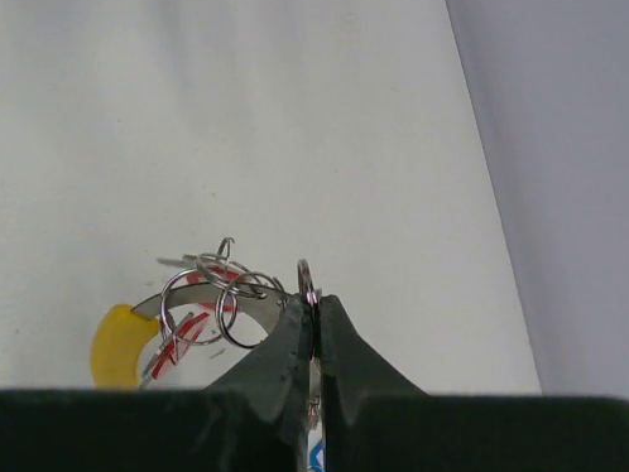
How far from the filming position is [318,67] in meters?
0.522

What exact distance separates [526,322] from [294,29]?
0.488m

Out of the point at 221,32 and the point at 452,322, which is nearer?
the point at 221,32

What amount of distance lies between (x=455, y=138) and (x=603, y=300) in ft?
0.935

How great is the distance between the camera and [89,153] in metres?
0.346

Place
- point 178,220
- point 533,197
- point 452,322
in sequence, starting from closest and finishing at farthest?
point 178,220, point 452,322, point 533,197

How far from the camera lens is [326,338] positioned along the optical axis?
0.346ft

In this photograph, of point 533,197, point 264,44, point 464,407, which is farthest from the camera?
point 533,197

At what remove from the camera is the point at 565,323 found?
2.151ft

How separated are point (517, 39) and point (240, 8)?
422 mm

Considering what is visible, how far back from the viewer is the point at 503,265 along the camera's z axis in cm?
66.8

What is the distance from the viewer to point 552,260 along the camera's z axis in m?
0.665

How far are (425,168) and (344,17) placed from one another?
0.201 meters

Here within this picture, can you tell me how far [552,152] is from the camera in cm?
66.0

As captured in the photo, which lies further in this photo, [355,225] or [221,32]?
[355,225]

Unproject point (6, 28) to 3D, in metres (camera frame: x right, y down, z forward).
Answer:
(-0.205, -0.139, 0.331)

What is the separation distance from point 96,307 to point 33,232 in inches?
2.40

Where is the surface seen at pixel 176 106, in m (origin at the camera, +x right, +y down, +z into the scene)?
(-0.112, -0.104, 0.400)

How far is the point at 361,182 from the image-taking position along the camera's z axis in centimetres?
52.1

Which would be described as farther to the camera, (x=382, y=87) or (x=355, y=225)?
(x=382, y=87)

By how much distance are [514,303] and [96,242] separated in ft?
1.779

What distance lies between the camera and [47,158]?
32.7 cm

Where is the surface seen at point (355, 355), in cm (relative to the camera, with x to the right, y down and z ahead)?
(0.8, 2.3, 9.6)
